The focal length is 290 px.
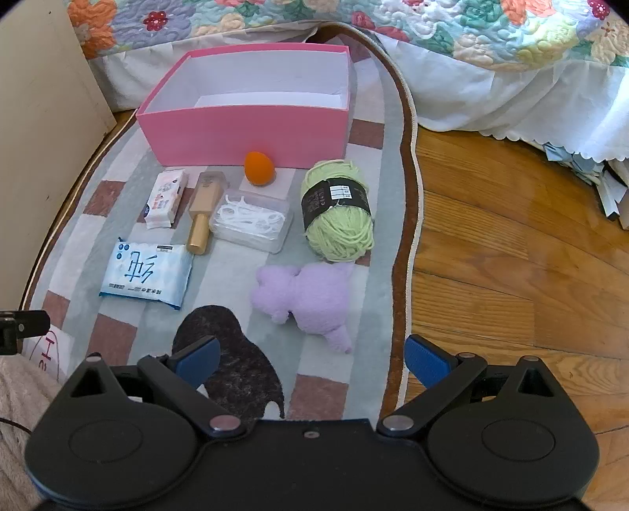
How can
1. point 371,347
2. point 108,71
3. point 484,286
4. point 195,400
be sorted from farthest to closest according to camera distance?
point 108,71, point 484,286, point 371,347, point 195,400

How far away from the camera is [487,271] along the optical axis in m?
0.346

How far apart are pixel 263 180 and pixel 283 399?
263 millimetres

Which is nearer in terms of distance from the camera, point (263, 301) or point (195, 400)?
point (195, 400)

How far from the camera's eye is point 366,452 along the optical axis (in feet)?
0.159

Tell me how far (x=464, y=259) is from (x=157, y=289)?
1.243 ft

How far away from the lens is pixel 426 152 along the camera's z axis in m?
0.426

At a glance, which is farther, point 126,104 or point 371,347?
point 126,104

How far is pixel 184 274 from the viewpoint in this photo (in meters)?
0.311

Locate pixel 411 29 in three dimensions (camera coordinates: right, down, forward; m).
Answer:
(0.147, -0.355, 0.303)

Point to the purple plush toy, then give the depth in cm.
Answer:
(304, 293), 27.7 cm

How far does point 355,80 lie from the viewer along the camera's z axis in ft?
1.469

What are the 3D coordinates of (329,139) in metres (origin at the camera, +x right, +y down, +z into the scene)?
(0.021, -0.160, 0.334)

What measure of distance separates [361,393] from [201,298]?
0.658 feet

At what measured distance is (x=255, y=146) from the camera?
1.154ft

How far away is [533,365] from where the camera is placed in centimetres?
7.0

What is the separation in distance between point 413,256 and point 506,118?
14.07 inches

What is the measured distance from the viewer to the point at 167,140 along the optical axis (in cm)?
34.0
